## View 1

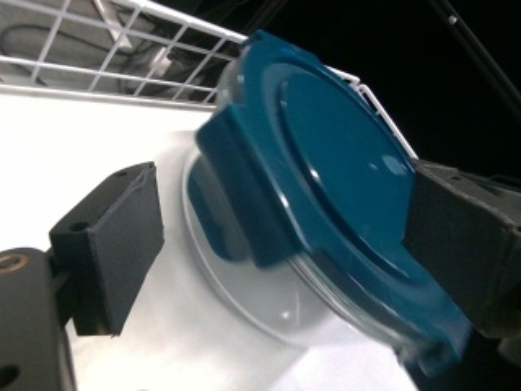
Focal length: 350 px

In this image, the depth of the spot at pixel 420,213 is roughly 105 millimeters.
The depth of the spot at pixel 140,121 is 451 millimeters.
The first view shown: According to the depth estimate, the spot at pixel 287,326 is 438 millimeters from the camera.
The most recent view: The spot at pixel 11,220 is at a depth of 290 millimeters.
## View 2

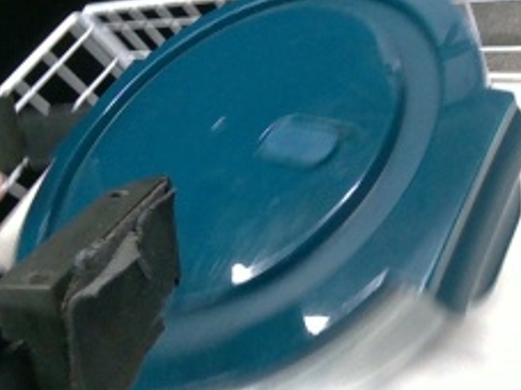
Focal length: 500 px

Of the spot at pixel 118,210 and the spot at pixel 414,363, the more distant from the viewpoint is the spot at pixel 414,363.
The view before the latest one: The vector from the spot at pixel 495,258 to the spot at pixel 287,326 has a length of 392 millimeters.
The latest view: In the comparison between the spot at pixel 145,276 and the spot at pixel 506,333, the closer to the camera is the spot at pixel 145,276.
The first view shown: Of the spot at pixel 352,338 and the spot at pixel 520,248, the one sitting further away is the spot at pixel 352,338.
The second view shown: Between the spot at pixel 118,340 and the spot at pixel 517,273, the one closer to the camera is the spot at pixel 118,340.
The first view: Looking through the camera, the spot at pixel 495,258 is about 76 millimeters away.
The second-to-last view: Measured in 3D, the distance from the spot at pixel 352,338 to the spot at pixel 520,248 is 501 millimeters.
